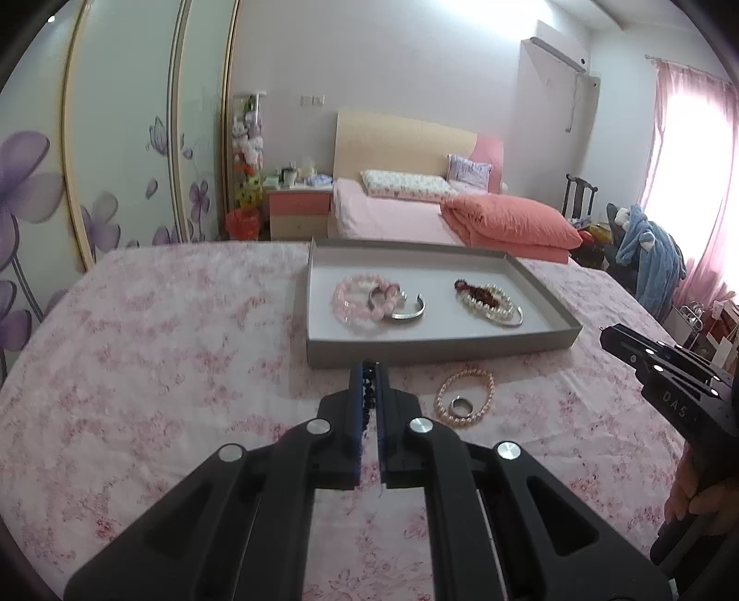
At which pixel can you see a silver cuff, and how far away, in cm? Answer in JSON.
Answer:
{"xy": [409, 311], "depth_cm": 33.0}

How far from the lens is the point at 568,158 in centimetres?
227.9

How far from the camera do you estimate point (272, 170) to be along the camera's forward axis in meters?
2.031

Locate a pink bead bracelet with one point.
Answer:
(356,301)

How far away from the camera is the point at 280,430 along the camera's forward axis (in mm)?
191

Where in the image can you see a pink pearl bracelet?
(464,398)

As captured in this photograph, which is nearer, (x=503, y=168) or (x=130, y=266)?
(x=130, y=266)

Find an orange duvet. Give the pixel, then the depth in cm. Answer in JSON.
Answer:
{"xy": [508, 222], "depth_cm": 121.0}

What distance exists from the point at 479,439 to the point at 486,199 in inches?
56.20

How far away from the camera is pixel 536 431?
20.5cm

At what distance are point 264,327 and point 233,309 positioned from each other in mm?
53

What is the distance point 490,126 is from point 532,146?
1.785ft

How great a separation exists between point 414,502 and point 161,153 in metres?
1.593

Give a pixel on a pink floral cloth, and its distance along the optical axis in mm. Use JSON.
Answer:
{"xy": [162, 347], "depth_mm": 233}

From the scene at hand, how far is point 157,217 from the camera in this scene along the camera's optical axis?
41.84 inches

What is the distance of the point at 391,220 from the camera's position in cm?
150.3

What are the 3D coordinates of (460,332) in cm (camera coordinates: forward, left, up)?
(31.0, -10.4, -3.5)

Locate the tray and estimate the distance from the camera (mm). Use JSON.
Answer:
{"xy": [416, 354], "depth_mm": 252}

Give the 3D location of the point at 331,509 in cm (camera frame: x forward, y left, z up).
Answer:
(14.7, 2.4, -13.5)

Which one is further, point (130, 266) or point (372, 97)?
point (372, 97)

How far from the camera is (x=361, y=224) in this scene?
139.2 cm

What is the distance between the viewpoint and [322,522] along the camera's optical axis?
0.452 ft

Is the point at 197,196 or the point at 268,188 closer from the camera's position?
the point at 197,196
